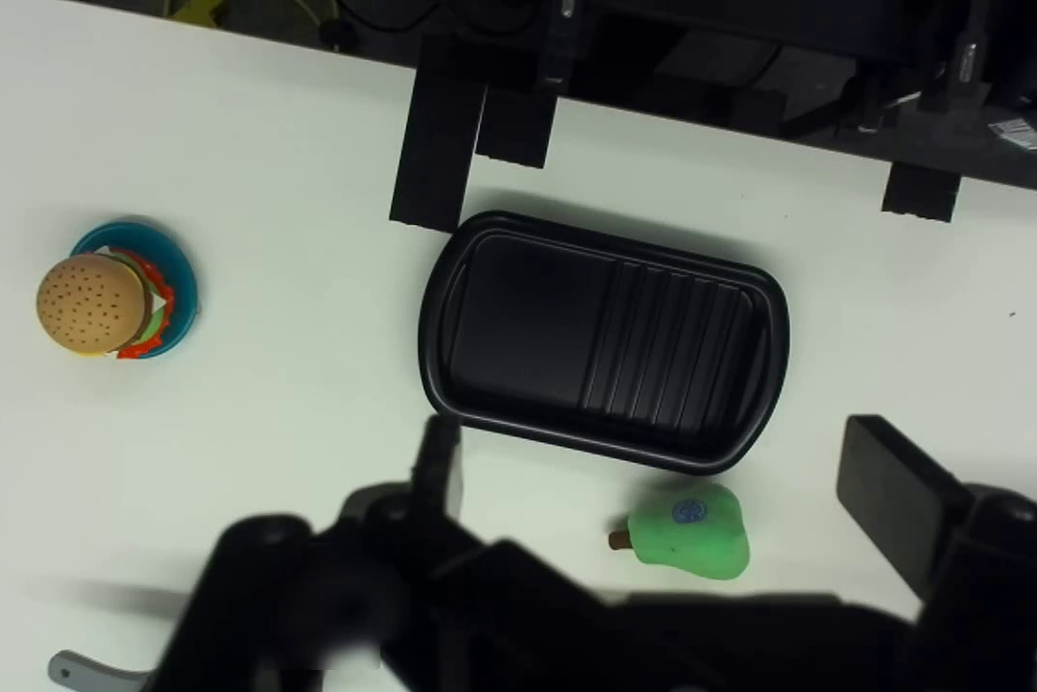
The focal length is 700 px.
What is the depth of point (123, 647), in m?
0.58
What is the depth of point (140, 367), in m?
0.54
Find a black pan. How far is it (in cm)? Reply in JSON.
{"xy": [528, 317], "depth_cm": 52.5}
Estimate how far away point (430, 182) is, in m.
0.51
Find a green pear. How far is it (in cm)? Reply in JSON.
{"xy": [696, 538], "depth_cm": 48.9}
